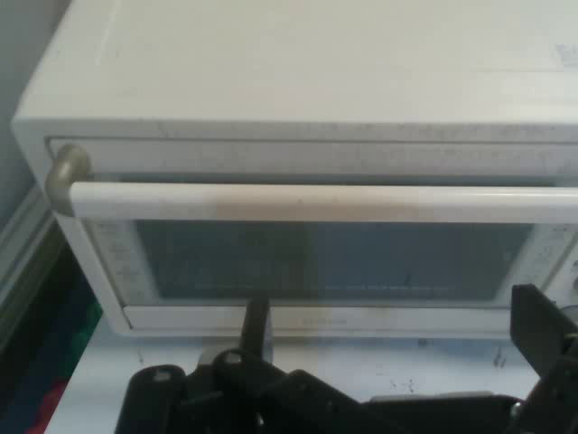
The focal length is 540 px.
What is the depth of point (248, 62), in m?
0.393
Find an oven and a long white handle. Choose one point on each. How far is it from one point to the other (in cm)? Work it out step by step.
Oven: at (307, 72), depth ~ 38.7 cm
Long white handle: at (317, 203), depth ~ 33.7 cm
Gap across the image ~ 9.4 cm
Depth gap = 38.7 - 33.7 = 5.0 cm
Total distance = sqrt(gap across the image**2 + depth gap**2) = sqrt(9.4**2 + 5.0**2) = 10.6 cm
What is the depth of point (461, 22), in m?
0.427
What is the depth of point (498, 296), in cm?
49.9
